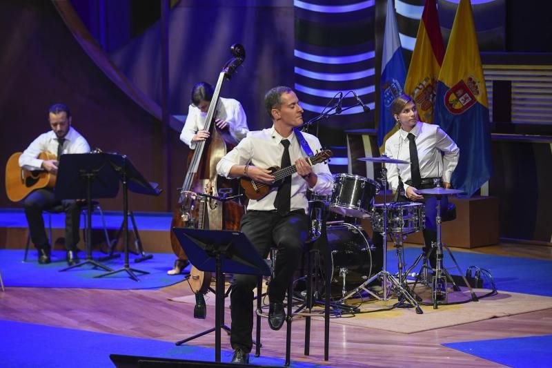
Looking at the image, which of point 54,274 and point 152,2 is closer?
point 54,274

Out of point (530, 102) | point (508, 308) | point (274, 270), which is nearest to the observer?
point (274, 270)

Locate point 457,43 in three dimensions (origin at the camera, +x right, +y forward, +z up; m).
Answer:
(1.86, 15.85, 1.44)

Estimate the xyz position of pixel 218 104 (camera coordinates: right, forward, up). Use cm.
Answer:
(-48, 1287, 66)

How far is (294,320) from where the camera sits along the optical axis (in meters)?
10.6

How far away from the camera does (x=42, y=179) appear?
1543 centimetres

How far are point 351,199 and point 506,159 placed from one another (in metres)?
6.29

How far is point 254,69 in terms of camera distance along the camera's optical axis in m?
18.2

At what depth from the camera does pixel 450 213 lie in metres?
11.8

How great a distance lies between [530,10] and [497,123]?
1269 mm

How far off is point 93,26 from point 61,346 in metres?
9.79

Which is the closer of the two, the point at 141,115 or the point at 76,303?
the point at 76,303

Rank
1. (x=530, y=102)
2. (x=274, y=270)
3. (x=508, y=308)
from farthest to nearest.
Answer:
(x=530, y=102) > (x=508, y=308) > (x=274, y=270)

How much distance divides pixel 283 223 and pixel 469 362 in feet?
4.13

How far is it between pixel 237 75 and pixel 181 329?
335 inches

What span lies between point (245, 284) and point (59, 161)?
5.76m

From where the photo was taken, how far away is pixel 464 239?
1556cm

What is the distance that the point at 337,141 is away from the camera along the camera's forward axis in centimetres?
1825

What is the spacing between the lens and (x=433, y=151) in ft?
38.9

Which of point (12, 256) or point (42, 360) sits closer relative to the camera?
point (42, 360)

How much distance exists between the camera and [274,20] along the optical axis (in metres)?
18.1

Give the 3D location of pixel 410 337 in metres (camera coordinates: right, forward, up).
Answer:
(0.82, 9.44, -0.93)

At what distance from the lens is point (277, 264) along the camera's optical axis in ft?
26.9
